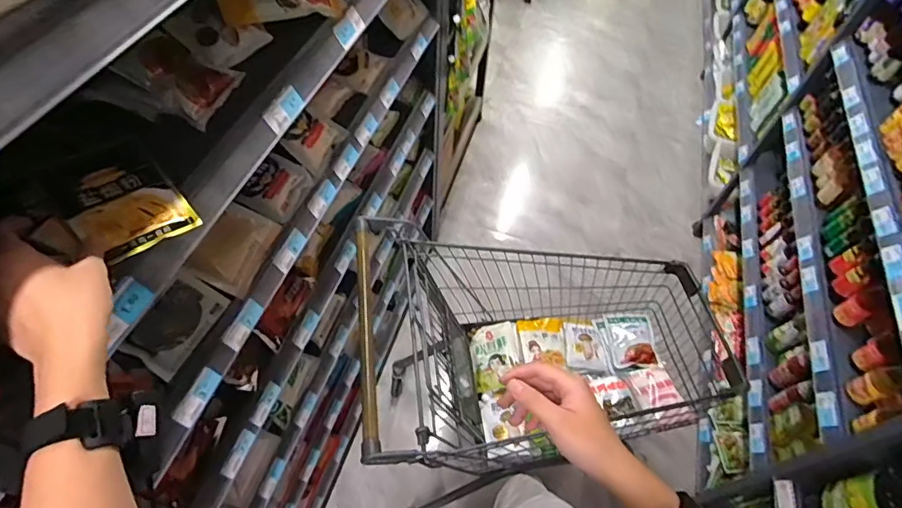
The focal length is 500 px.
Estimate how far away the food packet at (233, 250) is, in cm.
77.1
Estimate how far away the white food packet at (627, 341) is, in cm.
134.2
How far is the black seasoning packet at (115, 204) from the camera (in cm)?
52.9
